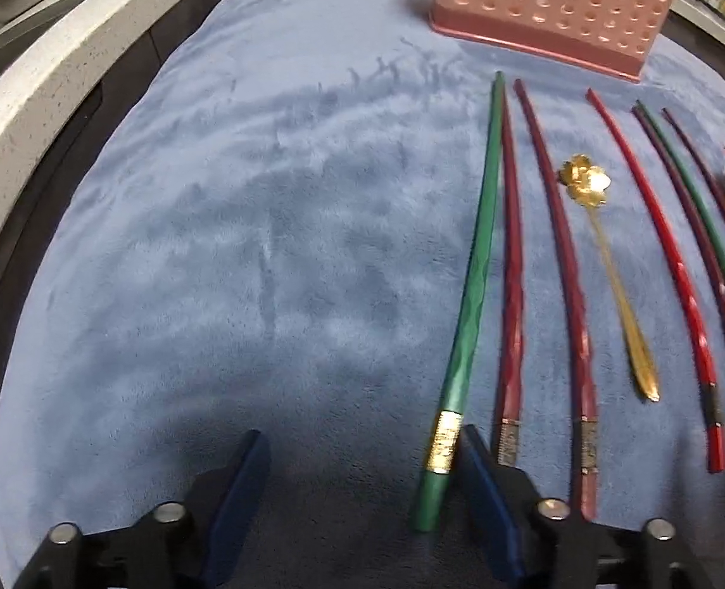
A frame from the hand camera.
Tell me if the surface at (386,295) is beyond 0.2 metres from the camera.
no
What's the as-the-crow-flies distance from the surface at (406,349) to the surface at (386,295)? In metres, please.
0.021
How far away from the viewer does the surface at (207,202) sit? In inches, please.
6.1
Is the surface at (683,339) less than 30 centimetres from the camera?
yes
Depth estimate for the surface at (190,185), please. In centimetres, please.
16.1
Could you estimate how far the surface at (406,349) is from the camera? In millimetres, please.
129
